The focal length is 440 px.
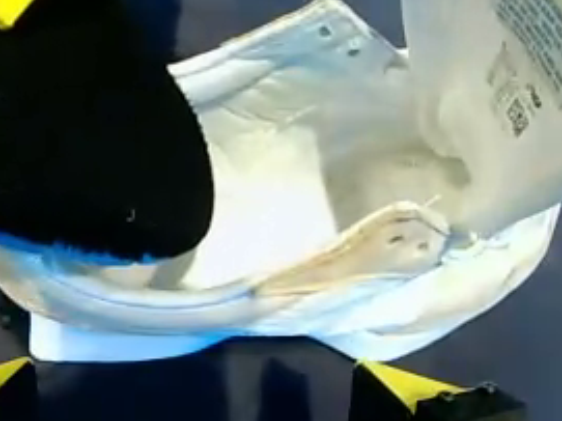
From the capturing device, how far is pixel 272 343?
199 mm

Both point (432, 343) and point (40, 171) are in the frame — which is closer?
point (40, 171)

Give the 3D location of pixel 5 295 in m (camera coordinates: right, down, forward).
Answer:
(-0.124, 0.041, 0.169)

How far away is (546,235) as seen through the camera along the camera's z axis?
0.660 ft

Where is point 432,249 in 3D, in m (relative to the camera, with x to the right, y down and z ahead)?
(0.044, 0.011, 0.120)

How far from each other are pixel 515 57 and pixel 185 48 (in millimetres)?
207

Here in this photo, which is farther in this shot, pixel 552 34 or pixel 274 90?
pixel 274 90

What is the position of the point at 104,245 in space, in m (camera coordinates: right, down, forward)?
(-0.033, 0.007, 0.077)

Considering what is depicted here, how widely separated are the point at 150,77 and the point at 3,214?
0.210ft

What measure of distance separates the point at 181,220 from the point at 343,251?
0.041 m

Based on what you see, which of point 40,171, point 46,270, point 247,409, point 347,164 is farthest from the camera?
point 347,164

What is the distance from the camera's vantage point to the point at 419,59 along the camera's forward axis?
0.454 ft

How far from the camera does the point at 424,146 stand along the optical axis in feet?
0.563

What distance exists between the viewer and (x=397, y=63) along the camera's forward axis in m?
0.146

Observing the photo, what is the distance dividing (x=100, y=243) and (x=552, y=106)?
0.341 ft

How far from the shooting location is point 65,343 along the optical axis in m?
0.166

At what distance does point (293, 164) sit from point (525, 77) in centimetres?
11.6

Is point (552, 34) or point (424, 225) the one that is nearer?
point (552, 34)

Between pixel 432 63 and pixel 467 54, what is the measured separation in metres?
0.017

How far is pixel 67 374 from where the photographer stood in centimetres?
16.5

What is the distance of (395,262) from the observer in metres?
0.118

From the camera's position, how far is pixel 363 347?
19.4 centimetres

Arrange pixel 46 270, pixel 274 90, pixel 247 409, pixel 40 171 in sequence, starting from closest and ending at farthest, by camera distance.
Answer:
pixel 40 171
pixel 46 270
pixel 274 90
pixel 247 409
